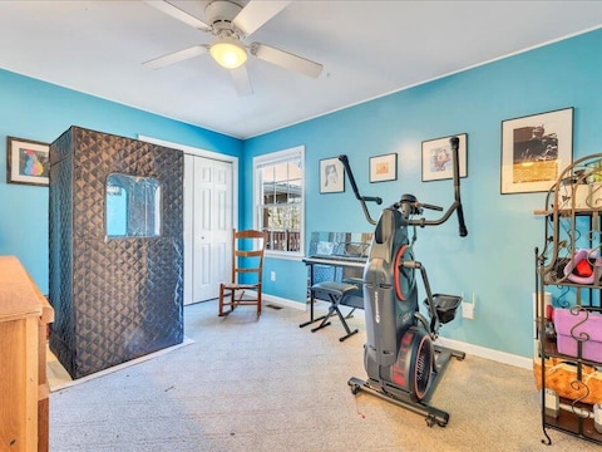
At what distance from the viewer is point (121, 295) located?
8.06 feet

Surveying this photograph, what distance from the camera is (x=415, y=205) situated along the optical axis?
2.07m

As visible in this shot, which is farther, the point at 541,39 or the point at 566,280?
the point at 541,39

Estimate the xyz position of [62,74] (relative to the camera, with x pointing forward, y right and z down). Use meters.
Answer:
(2.89, -2.17, -1.38)

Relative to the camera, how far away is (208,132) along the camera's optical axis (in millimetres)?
4397

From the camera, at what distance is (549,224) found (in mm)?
2150

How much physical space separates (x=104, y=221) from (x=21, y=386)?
2.07m

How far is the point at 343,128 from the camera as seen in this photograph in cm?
352

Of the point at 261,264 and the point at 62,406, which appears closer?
the point at 62,406

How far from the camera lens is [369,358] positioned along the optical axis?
73.7 inches

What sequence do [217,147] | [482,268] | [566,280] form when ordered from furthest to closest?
[217,147] > [482,268] > [566,280]

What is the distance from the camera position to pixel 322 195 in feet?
12.3

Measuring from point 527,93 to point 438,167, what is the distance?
2.75 feet

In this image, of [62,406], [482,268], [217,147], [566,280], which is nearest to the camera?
[566,280]

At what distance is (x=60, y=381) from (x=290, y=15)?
2.95 metres

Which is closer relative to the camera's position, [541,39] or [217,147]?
[541,39]

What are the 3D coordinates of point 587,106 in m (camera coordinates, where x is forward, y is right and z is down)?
(2.03, 2.03, -0.85)

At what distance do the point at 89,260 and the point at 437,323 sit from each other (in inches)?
103

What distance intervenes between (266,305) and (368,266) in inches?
103

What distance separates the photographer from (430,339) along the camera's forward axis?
75.2 inches

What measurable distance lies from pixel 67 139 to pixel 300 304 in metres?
2.92

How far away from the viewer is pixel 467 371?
2250 mm

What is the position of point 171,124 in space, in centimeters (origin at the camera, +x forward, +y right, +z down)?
(397, -164, -129)
